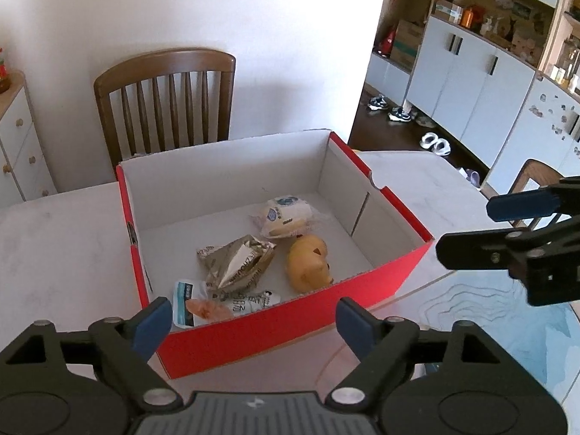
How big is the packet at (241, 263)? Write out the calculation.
Physical size ~ 7.5 cm
Edge pixels: (208, 273), (273, 254)
Size in pixels = sqrt((273 - 208)**2 + (273 - 254)**2) = 68 px
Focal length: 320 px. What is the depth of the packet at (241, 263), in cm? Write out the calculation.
Distance = focal length * physical size / size in pixels = 320 * 7.5 / 68 = 35.3 cm
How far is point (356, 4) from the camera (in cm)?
95.4
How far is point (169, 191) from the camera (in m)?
0.383
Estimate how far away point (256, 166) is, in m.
0.410
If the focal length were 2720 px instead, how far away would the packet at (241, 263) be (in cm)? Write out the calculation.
Distance = focal length * physical size / size in pixels = 2720 * 7.5 / 68 = 300.0 cm
